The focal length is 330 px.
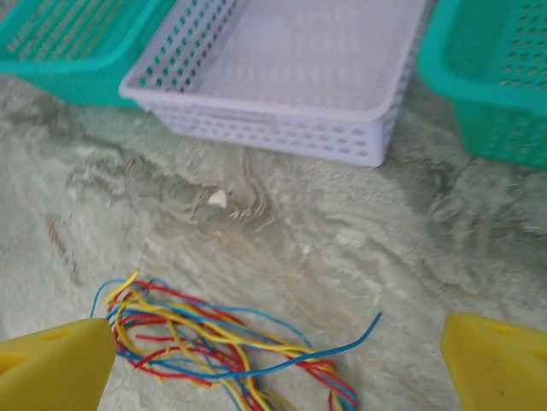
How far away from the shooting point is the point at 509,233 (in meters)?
0.233

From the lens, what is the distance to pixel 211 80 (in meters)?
0.403

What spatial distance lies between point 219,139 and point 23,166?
307 mm

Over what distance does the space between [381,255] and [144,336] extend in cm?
20.7

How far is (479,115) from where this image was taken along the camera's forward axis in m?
0.199

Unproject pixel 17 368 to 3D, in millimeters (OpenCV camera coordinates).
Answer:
(-51, 32, 66)

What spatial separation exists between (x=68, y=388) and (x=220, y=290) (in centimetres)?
20.9

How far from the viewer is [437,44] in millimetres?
192

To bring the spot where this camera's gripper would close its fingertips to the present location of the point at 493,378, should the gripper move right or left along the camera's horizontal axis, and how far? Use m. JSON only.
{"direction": "right", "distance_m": 0.048}

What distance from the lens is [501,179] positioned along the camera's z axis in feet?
0.820

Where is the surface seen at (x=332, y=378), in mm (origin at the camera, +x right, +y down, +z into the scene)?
(38, 114, 219)

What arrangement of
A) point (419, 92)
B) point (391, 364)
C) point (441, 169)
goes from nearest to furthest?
1. point (391, 364)
2. point (441, 169)
3. point (419, 92)

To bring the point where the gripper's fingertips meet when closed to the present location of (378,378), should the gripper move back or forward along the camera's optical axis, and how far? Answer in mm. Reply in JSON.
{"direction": "forward", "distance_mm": 126}

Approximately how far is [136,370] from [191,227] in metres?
0.129

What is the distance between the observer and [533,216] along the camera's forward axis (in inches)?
9.14

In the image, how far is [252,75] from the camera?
385 millimetres

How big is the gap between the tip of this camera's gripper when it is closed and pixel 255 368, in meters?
0.175

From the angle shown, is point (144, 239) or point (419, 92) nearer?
point (419, 92)

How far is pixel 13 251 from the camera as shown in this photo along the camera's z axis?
385 millimetres

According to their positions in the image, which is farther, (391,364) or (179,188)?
(179,188)

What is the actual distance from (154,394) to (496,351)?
26.4cm

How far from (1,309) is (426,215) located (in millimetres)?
431

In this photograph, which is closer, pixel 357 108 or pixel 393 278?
pixel 393 278

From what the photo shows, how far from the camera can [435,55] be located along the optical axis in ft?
0.619

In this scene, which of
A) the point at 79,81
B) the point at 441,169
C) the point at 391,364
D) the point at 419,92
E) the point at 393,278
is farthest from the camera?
the point at 79,81

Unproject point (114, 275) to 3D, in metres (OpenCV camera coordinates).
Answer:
(-0.156, 0.068, 0.324)

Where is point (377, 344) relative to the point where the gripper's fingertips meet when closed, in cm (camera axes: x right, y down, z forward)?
(6.9, 6.0, 13.5)
